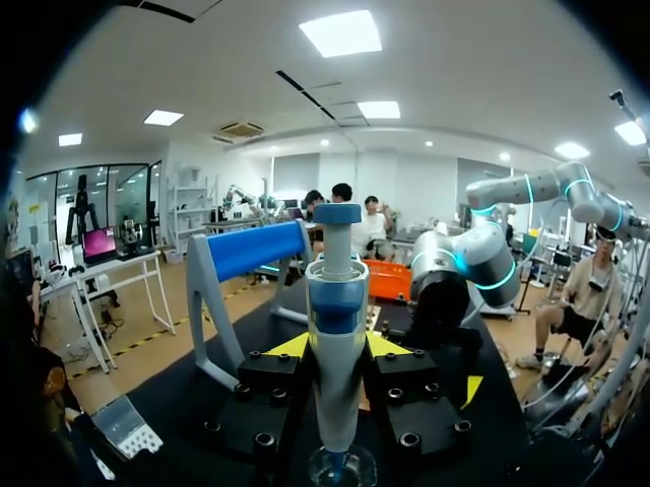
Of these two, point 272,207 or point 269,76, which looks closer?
point 269,76

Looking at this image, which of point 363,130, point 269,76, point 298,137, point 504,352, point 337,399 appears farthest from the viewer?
point 298,137

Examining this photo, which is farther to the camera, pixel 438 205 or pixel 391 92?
pixel 438 205

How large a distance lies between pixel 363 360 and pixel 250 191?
6.243 m

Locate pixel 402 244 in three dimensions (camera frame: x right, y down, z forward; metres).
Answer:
(0.622, -0.095, 1.944)

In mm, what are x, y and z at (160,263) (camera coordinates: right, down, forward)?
(-3342, 174, 3130)

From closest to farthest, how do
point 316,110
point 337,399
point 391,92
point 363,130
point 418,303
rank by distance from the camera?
point 337,399 < point 418,303 < point 391,92 < point 316,110 < point 363,130

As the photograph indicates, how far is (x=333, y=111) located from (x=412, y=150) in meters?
2.543

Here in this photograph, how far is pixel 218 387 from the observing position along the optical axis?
296mm

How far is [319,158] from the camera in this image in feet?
18.070

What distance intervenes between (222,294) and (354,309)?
265.5 centimetres

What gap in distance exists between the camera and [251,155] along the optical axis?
5334 millimetres

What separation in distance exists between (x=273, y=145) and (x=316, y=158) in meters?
1.363

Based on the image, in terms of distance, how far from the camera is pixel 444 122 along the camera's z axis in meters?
2.848

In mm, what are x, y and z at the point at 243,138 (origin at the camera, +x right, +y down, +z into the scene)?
(-2088, -2617, 4044)

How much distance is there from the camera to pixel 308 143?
15.130ft

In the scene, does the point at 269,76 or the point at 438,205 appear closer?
the point at 269,76

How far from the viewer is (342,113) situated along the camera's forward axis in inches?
120.02

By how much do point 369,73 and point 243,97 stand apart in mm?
1747

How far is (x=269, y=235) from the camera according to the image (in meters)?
0.391

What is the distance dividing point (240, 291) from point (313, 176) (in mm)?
4193

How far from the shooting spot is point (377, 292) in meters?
0.738

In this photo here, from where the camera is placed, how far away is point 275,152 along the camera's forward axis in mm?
5383
